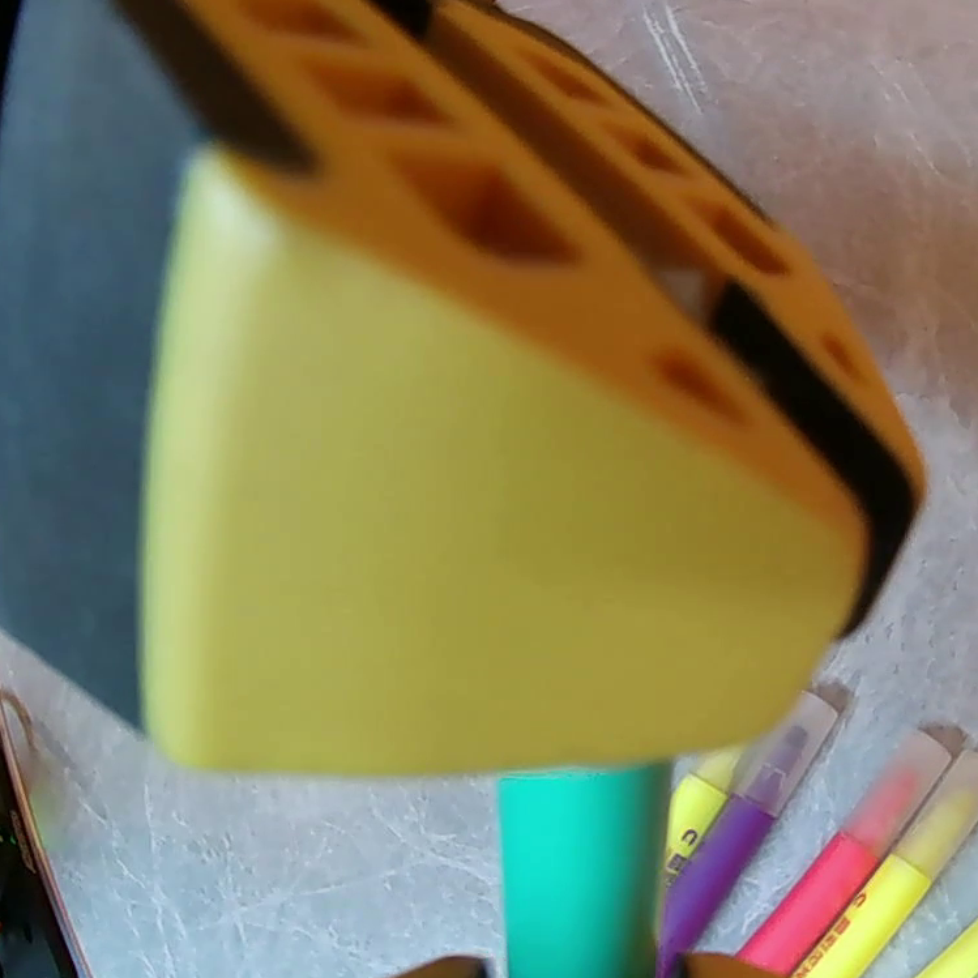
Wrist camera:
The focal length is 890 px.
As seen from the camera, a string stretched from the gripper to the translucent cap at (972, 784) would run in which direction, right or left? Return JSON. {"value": "right"}
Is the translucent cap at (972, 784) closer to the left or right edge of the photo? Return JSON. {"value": "right"}
